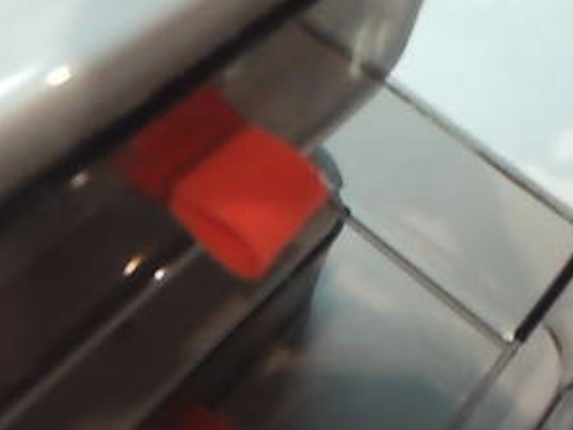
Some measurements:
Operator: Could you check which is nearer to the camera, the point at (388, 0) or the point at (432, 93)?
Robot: point at (388, 0)
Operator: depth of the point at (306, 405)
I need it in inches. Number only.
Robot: 9.1
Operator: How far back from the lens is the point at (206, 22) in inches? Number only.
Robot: 3.6
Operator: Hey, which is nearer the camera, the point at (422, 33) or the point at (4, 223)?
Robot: point at (4, 223)
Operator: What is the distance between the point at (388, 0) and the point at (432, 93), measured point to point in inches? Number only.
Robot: 6.7
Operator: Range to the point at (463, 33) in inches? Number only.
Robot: 12.5
